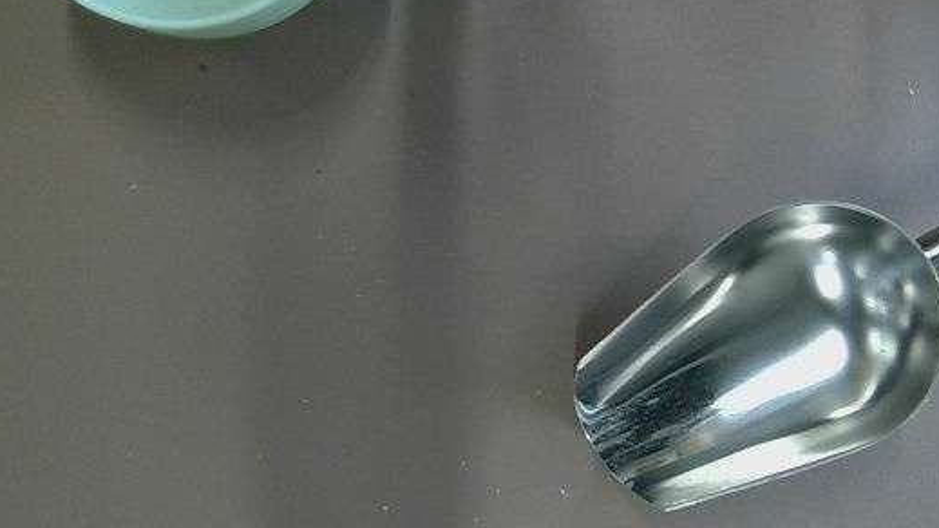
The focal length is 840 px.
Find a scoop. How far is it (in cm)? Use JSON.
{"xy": [773, 353], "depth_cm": 32.9}
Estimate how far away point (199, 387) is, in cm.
35.2
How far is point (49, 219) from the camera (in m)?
0.352
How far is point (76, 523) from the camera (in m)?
0.350
